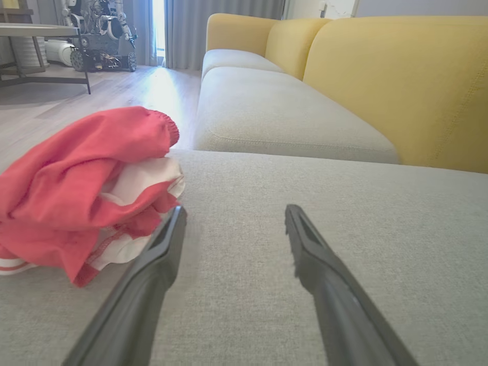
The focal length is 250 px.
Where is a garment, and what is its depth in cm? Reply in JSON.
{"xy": [81, 193], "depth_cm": 16.2}
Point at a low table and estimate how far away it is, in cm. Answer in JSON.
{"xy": [6, 34], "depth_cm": 145.4}
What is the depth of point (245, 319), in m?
0.195
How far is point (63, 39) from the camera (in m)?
2.823
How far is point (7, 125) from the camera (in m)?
1.346
